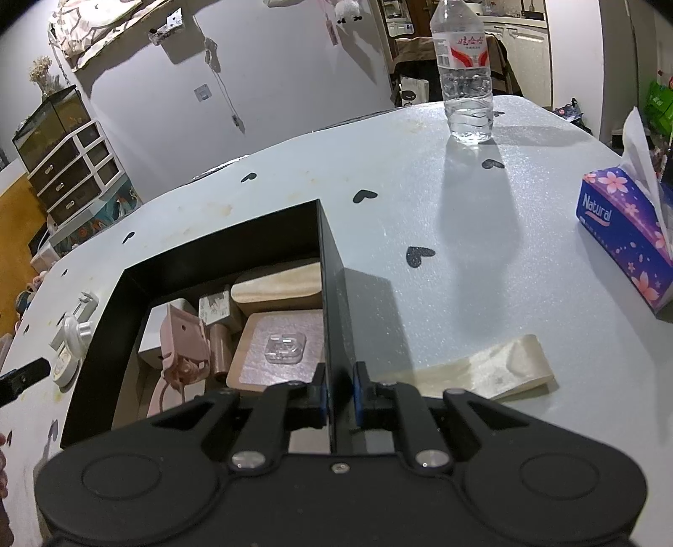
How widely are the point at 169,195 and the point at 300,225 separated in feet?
1.47

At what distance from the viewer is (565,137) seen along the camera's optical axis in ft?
1.05

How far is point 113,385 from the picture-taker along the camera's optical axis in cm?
19.1

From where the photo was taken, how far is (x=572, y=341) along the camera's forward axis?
16.2 centimetres

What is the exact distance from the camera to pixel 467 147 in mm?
349

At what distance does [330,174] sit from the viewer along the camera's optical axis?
38.0cm

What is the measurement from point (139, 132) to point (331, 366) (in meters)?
1.31

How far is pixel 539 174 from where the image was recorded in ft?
0.92

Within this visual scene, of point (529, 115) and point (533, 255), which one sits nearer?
point (533, 255)

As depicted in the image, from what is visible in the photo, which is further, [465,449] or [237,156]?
[237,156]

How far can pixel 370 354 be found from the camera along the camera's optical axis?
0.658 feet

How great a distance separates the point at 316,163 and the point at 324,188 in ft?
0.27

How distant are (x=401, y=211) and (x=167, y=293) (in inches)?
9.26

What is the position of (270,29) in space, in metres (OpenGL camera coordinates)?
(-0.243, 0.875, -0.750)

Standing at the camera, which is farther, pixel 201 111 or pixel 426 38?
pixel 201 111

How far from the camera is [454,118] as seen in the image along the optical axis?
34.8 centimetres

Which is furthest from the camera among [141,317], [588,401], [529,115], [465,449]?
[529,115]

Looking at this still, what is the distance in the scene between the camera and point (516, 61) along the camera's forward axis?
4.499 feet

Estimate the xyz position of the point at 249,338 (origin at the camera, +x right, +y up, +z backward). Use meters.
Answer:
(-0.066, -0.032, -0.211)

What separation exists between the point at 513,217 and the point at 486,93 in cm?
18.9

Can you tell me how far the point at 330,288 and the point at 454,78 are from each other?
328 millimetres

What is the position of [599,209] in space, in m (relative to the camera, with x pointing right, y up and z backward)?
(0.205, 0.066, -0.182)

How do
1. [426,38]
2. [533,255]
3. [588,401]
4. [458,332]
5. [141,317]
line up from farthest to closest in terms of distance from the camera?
[426,38] > [141,317] > [533,255] > [458,332] > [588,401]
